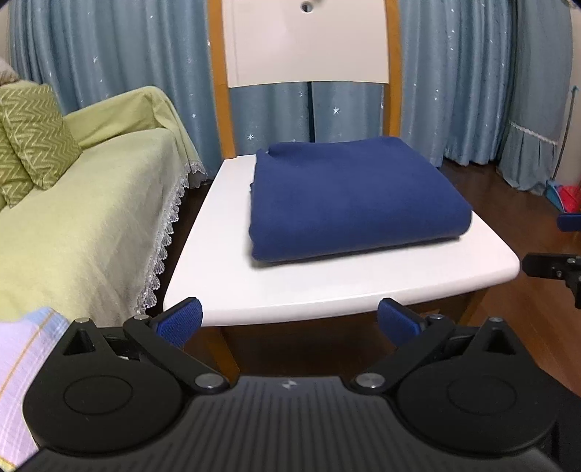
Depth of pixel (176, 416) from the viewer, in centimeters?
4.6 cm
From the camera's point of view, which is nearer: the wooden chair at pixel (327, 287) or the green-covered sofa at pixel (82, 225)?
The wooden chair
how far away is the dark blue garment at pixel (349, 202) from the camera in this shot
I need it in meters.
0.274 m
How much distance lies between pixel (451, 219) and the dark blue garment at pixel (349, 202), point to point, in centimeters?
12.3 cm
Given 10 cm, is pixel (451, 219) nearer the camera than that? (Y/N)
N
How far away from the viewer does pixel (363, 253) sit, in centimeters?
29.0 cm
